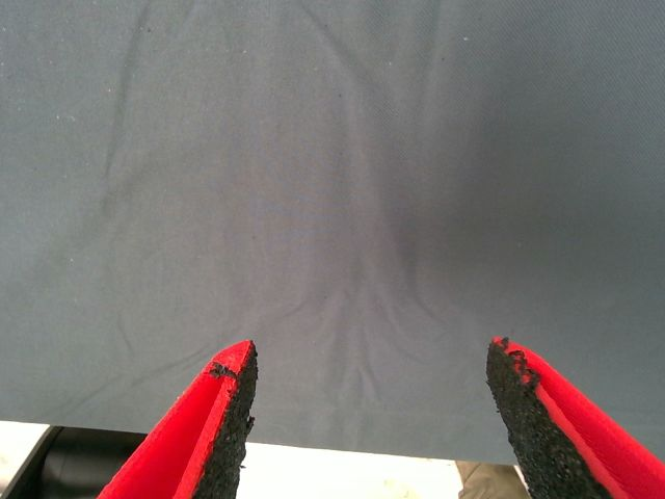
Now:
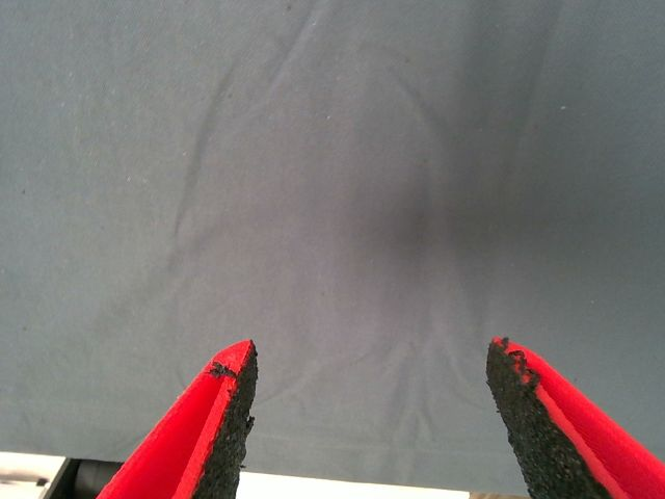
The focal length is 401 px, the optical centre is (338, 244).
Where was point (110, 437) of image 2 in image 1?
[56, 398]
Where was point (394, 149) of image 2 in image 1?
[309, 83]
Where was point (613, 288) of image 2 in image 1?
[538, 229]
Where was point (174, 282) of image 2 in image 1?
[108, 226]
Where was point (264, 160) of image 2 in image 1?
[186, 97]
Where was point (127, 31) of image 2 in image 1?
out of view
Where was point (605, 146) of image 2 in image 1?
[512, 78]
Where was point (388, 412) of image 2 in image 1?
[330, 368]
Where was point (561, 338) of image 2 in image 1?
[494, 284]
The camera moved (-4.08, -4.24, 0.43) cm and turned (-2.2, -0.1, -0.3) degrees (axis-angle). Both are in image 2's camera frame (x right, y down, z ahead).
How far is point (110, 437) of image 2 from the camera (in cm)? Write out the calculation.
In image 1: (56, 398)
Lens distortion: small
With the camera's turn undone = (56, 398) rotated by (2.2, 0.1, 0.3) degrees = (60, 379)
Shift in y = 379 − 437 = -58 px
Pixels from centre = 379 − 244 = 135 px
Depth = (focal length × move down − pixels from centre × move ahead) ÷ shift = (401 × (-4.24) − 135 × 0.43) ÷ (-58) = (-1700.24 − 58.05) ÷ (-58) = -1758.29 ÷ (-58) = 30.3 cm
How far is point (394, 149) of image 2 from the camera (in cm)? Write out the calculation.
In image 1: (309, 83)
Lens distortion: small
With the camera's turn undone = (309, 83) rotated by (2.2, 0.1, 0.3) degrees = (310, 65)
Shift in x = 310 − 394 = -84 px
Pixels from centre = 310 − 338 = -28 px
Depth = (focal length × move right − pixels from centre × move ahead) ÷ shift = (401 × (-4.08) − (-28) × 0.43) ÷ (-84) = (-1636.08 − (-12.04)) ÷ (-84) = -1624.04 ÷ (-84) = 19.3 cm
